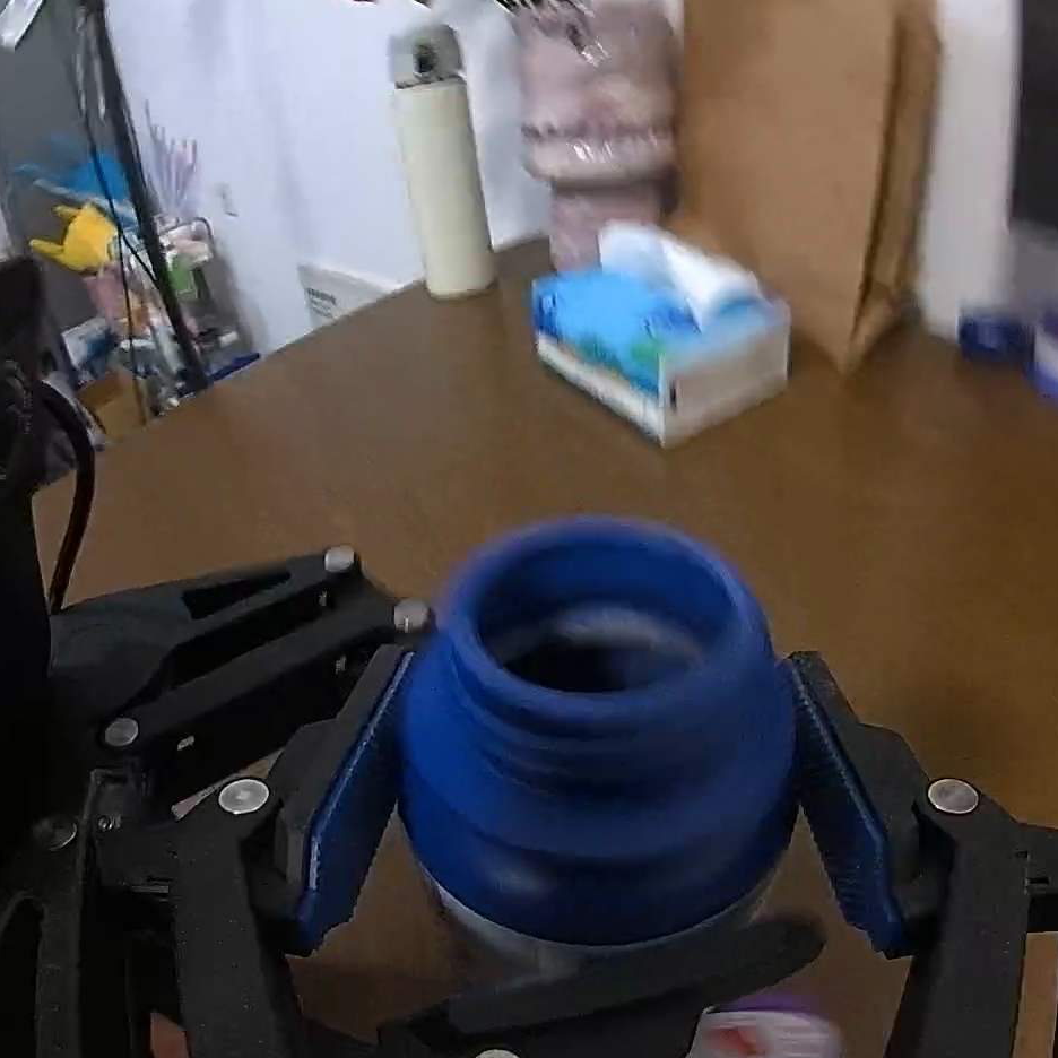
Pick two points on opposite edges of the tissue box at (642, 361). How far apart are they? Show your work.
Real span ≈ 15.7 cm
Edges: (537, 347), (784, 382)
Apparent span = √((784 − 537)² + (382 − 347)²) = 249 px
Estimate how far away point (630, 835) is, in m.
0.08
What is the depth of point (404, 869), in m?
0.20
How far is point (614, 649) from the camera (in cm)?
10.7
